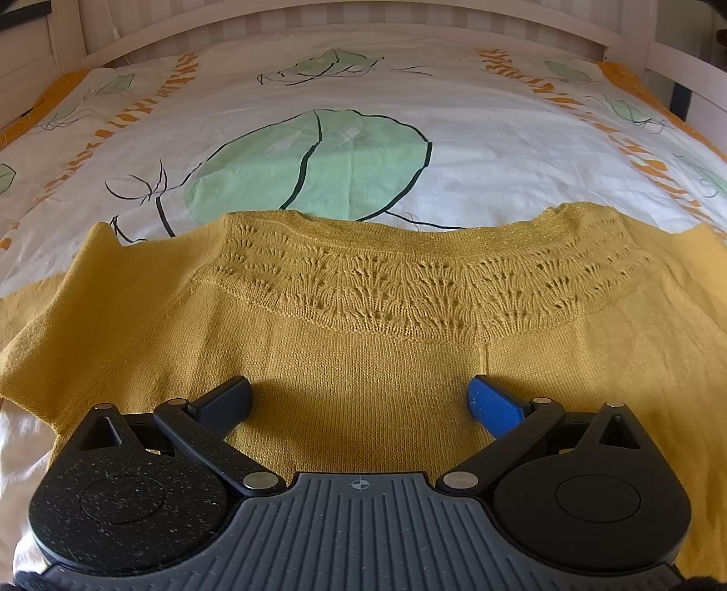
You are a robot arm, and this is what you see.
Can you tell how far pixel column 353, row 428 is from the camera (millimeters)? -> About 114 mm.
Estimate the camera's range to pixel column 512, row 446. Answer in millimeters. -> About 71 mm.
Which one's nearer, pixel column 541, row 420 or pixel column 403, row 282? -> Pixel column 541, row 420.
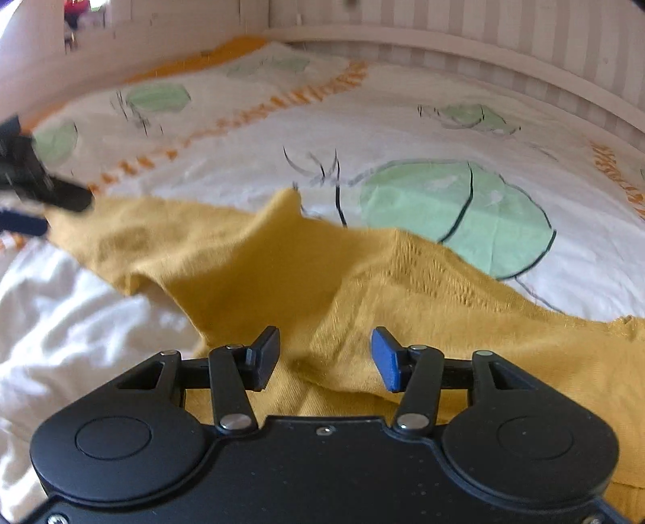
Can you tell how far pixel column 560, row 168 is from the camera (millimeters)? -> About 393 mm.
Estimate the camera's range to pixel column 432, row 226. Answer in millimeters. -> About 255 mm.
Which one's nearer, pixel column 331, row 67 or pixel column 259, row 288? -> Pixel column 259, row 288.
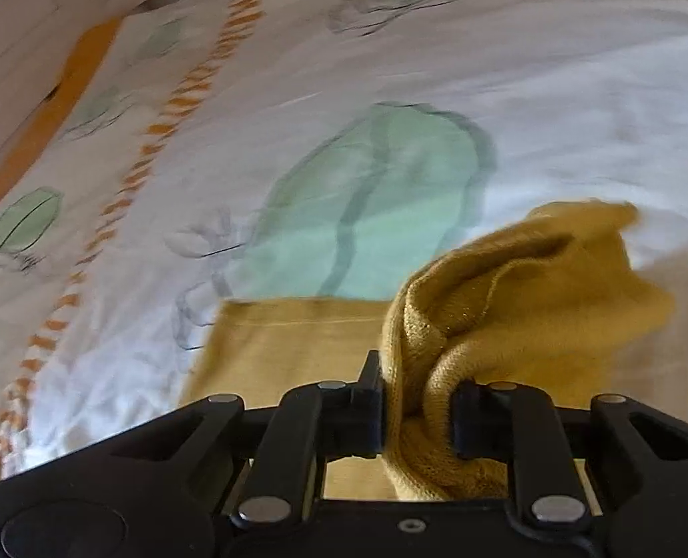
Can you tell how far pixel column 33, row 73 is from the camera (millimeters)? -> About 923 mm.
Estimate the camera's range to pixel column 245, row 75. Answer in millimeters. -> About 699 mm.
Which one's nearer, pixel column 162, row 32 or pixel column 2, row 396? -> Pixel column 2, row 396.
